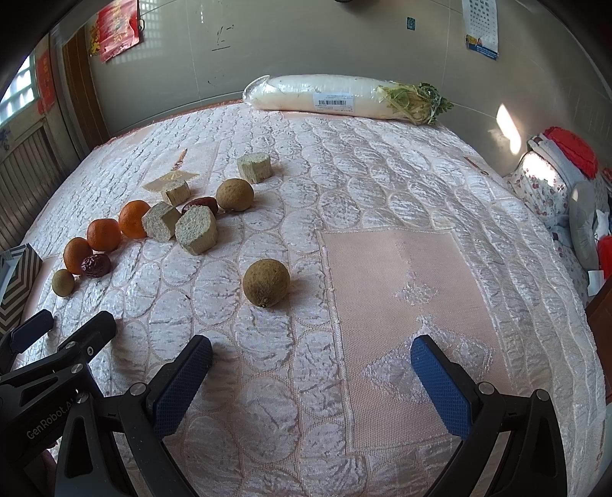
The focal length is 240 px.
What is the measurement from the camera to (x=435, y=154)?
22.2cm

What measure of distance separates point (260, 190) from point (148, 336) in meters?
0.144

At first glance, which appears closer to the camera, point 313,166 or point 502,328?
point 502,328

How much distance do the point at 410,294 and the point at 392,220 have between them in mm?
64

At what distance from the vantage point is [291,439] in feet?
0.283

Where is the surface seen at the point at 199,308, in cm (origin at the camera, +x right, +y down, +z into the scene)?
(-6.3, 2.2, 12.6)

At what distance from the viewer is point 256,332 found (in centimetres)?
11.8

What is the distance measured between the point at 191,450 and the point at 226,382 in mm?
42

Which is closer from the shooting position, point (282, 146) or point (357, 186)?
point (357, 186)

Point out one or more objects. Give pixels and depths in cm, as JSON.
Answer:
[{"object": "wrapped white radish", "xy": [328, 96], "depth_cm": 28.0}]

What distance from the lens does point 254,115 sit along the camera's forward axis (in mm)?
333

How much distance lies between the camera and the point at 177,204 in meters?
0.184

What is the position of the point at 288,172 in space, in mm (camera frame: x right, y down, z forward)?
(-17, -94, 208)

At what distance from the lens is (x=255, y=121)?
0.303m

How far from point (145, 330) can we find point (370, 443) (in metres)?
0.138

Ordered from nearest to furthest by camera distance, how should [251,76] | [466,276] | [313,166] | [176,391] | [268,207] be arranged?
[176,391]
[466,276]
[268,207]
[313,166]
[251,76]

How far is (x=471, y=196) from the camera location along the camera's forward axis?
187 millimetres

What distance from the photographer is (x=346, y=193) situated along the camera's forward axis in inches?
7.36
